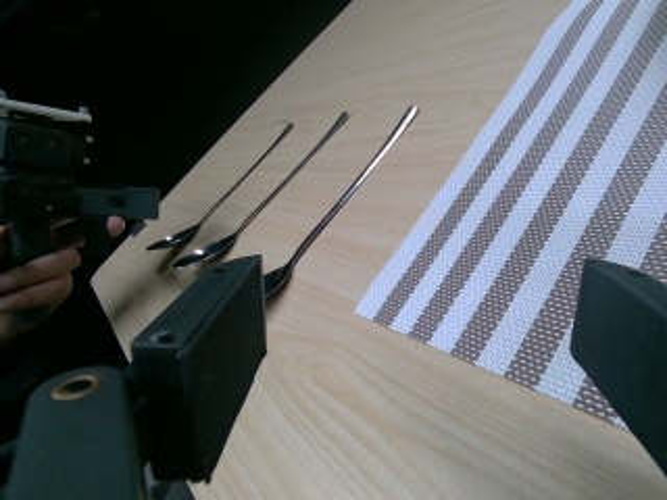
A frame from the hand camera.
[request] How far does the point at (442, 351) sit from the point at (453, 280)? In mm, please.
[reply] Approx. 32mm.
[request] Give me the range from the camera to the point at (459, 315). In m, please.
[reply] Approx. 0.163m.
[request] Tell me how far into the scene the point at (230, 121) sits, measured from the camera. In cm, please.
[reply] Approx. 125.5cm.
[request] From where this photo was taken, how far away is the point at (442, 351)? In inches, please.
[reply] Approx. 6.2in.
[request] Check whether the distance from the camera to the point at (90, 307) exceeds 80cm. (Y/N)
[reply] Y.
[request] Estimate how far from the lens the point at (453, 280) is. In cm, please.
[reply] Approx. 17.6cm.
